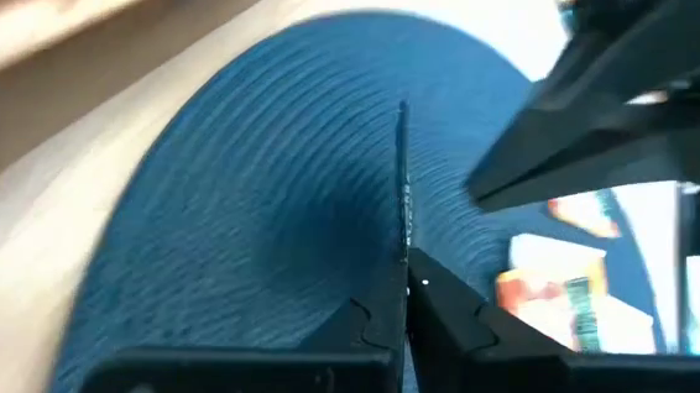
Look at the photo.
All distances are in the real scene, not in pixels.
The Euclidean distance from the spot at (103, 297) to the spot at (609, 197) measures 33.4 cm.
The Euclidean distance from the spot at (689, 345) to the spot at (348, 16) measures 38.2 cm.
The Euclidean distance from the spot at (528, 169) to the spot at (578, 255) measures 14.8 cm.
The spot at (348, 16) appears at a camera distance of 19.3 cm.
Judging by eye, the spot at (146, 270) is 11.1 cm from the camera.
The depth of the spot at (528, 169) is 12.7 cm.
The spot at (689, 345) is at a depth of 33.0 cm.
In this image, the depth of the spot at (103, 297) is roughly 10.4 cm.
